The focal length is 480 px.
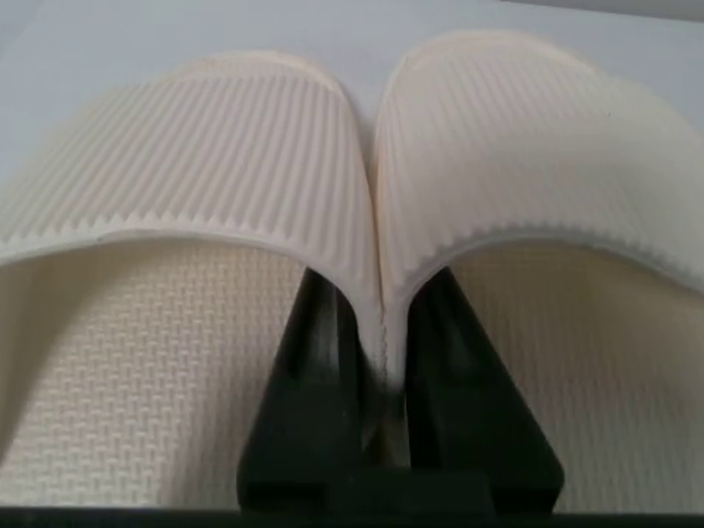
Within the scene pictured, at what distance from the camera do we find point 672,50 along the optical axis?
217mm

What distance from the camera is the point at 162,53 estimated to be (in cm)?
21.0

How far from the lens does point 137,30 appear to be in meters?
0.216

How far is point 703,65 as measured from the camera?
0.697 feet
